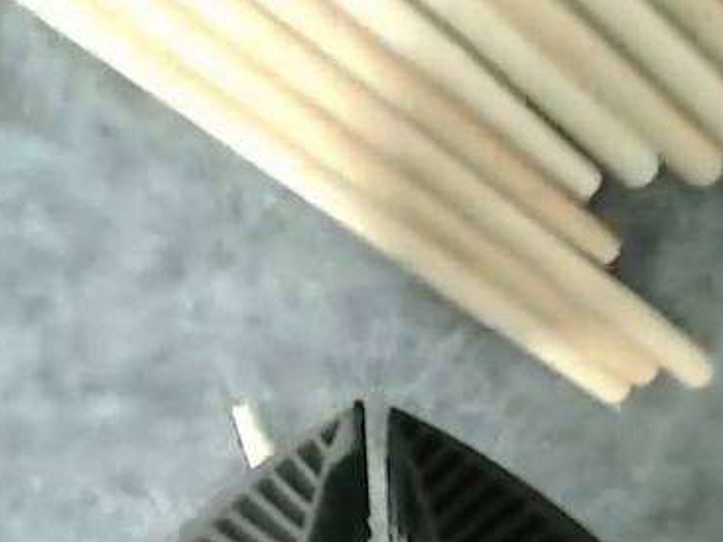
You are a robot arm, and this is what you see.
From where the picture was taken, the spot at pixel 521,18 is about 0.09 m away.
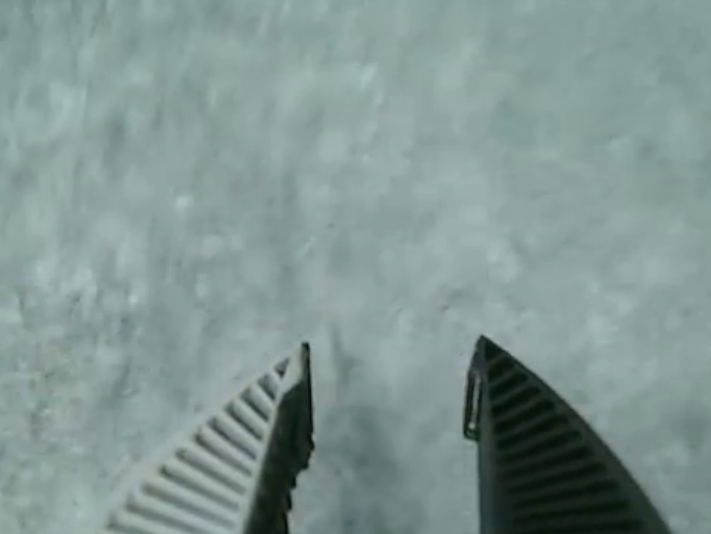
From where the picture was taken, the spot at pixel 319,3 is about 0.18 m away.
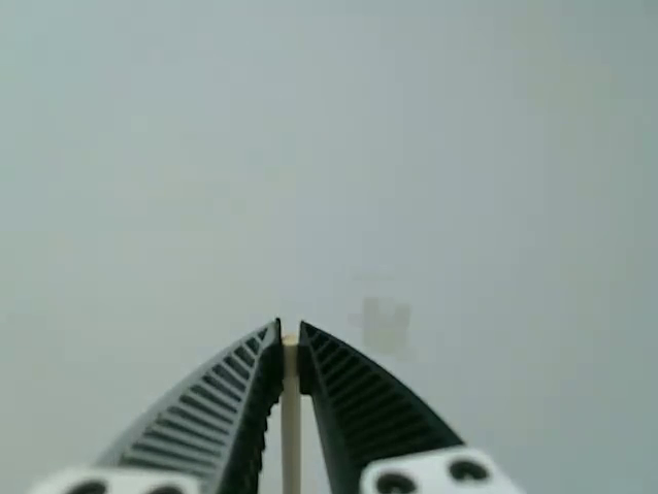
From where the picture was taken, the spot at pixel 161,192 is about 0.38 m away.
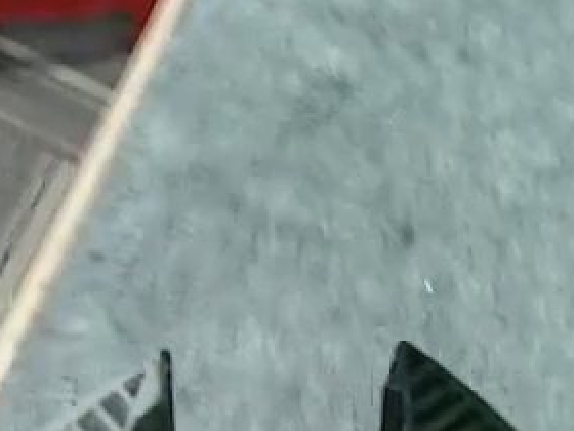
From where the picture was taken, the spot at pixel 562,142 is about 0.27 m away.
